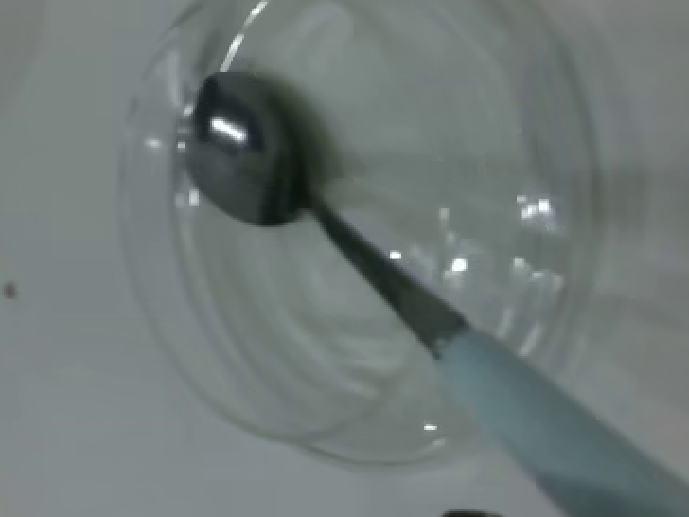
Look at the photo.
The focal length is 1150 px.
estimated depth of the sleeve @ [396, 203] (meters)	not visible
distance camera to the spoon @ [485, 366] (meters)	0.134
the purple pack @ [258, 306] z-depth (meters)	no purple pack in this image
